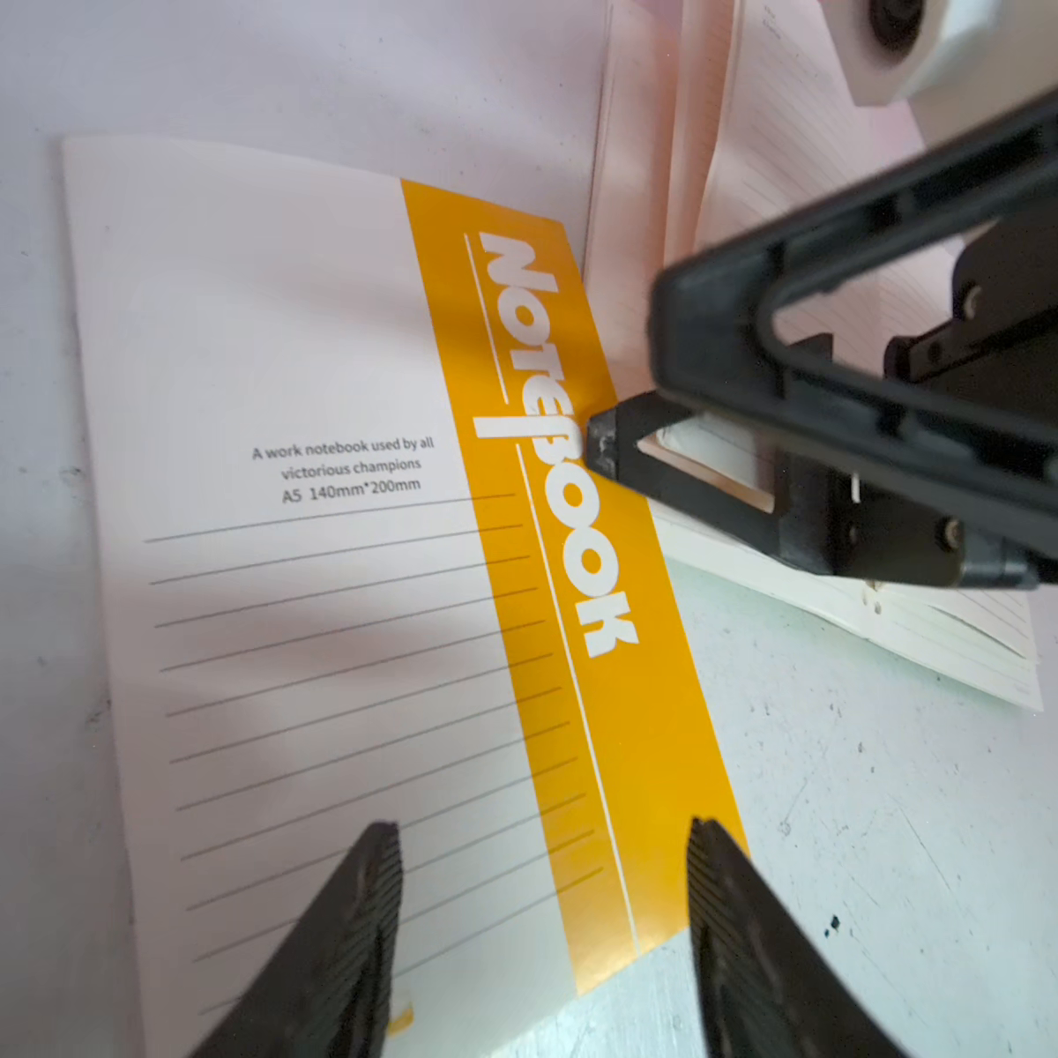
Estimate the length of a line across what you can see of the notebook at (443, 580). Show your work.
Actual size ≈ 15.3 cm
Endpoints: (104, 612), (663, 561)
Size in pixels = √((663 − 104)² + (612 − 561)²) = 561 px
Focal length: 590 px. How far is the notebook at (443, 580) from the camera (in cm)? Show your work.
Distance = focal length × actual size / size in pixels = 590 × 15.3 / 561 = 16.1 cm
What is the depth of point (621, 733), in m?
0.176
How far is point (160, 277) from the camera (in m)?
0.142
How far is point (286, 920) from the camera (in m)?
0.122
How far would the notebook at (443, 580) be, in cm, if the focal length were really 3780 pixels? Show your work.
Distance = focal length × actual size / size in pixels = 3780 × 15.3 / 561 = 103.1 cm
